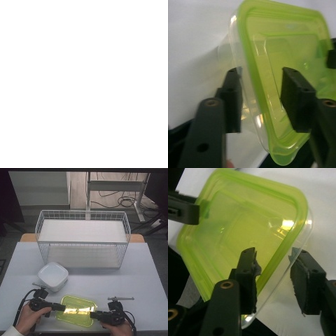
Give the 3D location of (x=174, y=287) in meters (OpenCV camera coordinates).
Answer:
(-0.565, 0.257, 1.130)

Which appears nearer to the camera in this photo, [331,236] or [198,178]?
[331,236]

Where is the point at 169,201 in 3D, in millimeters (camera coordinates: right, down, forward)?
(-90, -55, 170)

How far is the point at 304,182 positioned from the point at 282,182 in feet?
0.099

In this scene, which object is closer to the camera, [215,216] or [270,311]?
[270,311]

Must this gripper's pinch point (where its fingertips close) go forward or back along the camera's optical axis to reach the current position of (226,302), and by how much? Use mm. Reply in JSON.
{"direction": "back", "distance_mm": 54}

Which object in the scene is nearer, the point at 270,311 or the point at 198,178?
the point at 270,311

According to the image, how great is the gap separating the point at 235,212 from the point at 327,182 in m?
0.098

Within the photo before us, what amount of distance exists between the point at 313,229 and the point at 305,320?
0.079 metres

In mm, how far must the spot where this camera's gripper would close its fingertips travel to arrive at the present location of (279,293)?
45

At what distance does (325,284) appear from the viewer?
2.71 inches

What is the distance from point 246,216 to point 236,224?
18 millimetres

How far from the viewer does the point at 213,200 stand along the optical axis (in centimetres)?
19.0

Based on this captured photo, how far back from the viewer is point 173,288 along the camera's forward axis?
112.5 centimetres

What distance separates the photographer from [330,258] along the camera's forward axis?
0.120 metres

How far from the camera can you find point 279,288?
144mm

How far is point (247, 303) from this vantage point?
0.074 metres

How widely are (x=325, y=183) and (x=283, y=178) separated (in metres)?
0.054

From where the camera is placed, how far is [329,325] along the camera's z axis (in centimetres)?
6.3

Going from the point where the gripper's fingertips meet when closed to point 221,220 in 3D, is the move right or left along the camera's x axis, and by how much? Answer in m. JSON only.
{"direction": "left", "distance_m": 0.053}

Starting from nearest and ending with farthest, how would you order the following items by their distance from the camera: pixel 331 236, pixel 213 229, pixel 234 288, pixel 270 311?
pixel 234 288 → pixel 331 236 → pixel 270 311 → pixel 213 229

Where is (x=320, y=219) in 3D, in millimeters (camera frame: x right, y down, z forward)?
(62, -29, 133)

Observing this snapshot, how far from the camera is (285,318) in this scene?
13.2 cm

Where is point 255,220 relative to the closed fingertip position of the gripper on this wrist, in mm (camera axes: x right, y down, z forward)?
(-11, -40, 44)

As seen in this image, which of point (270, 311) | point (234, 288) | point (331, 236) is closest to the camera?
point (234, 288)

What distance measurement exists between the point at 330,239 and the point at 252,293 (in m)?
0.088

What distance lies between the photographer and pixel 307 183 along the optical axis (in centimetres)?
15.2
